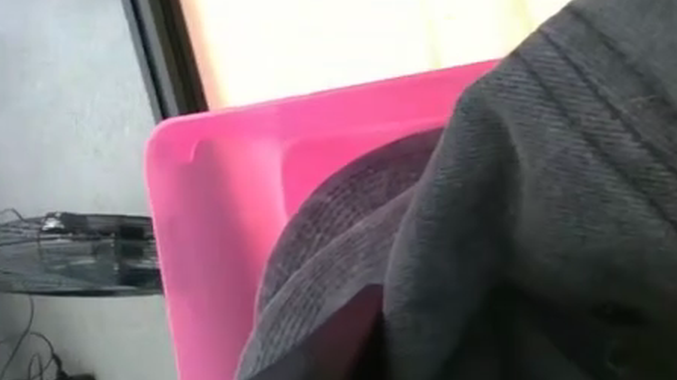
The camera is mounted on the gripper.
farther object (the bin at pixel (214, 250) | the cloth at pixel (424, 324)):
The bin
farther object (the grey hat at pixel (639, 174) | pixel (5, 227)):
Pixel (5, 227)
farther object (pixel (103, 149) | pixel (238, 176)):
Pixel (103, 149)
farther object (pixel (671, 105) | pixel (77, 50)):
Pixel (77, 50)
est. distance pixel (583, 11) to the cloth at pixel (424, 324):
5.6 cm
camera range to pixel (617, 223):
7.0 cm
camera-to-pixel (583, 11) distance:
7.3 cm
